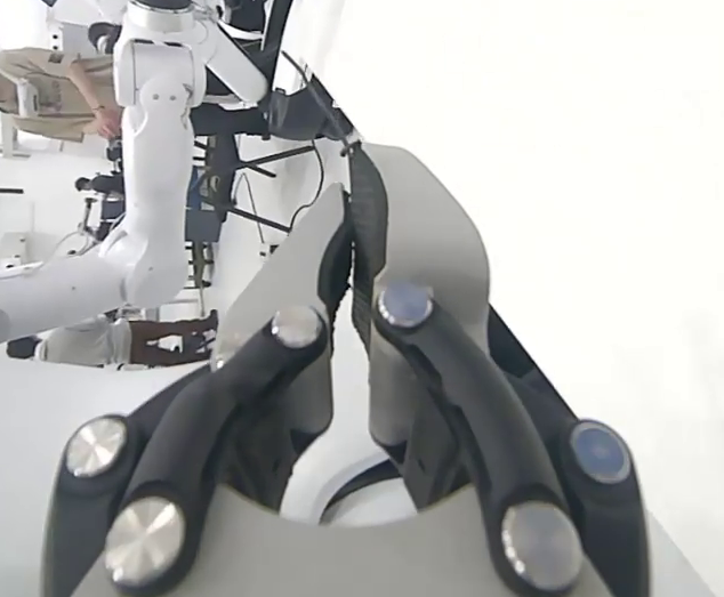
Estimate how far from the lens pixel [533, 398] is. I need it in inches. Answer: The camera is 3.3 in from pixel [533, 398].
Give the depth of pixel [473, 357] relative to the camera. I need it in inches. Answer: 3.2 in from the camera.
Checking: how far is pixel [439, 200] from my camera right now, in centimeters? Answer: Close to 10.5 cm.
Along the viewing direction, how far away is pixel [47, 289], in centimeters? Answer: 64.2 cm.
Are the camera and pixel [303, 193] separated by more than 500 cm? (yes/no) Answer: no
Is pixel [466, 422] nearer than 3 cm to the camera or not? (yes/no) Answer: no
